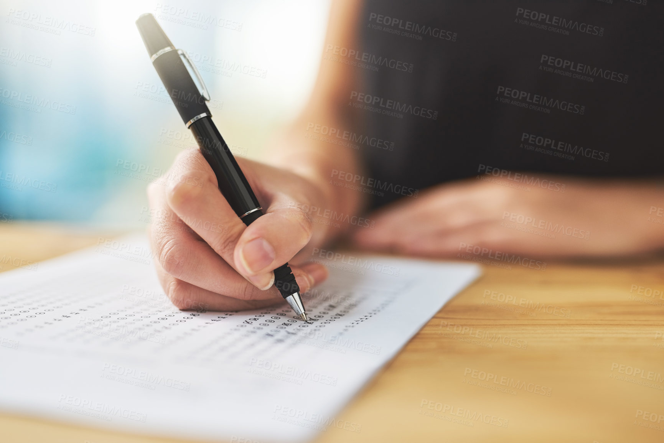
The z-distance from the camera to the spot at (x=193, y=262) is 22 cm.
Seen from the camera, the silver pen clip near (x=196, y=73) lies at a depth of 24 cm.
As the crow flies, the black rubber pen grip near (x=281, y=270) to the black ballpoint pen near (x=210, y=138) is 6 cm.
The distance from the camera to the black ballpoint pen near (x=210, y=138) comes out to 22 cm.
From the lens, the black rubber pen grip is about 22 cm away.
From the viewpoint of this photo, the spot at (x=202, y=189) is 22 cm away.
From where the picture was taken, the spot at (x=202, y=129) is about 23 cm away.
